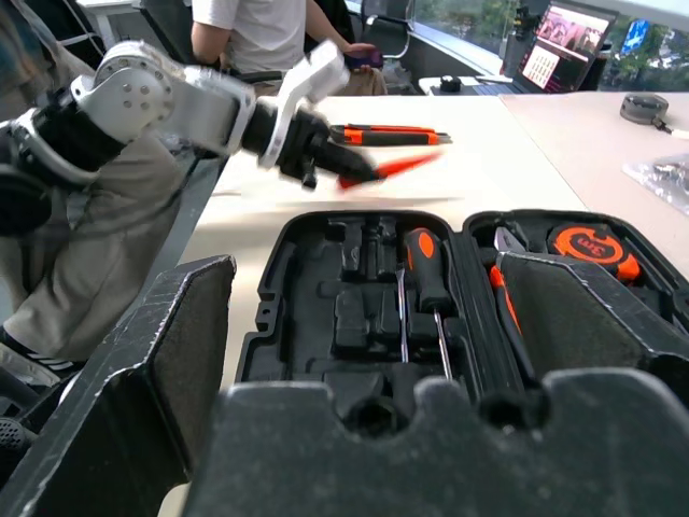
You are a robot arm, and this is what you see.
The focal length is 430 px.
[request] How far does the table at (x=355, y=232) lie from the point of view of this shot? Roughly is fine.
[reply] 0.35 metres
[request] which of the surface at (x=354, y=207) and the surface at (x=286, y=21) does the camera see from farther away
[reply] the surface at (x=286, y=21)
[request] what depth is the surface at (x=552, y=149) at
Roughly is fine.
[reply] 0.52 metres
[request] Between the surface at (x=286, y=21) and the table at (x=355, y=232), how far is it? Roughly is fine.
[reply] 0.92 metres
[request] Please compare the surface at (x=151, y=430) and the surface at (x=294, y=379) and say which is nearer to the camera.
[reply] the surface at (x=151, y=430)
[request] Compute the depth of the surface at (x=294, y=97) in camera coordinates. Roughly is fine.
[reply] 0.34 metres
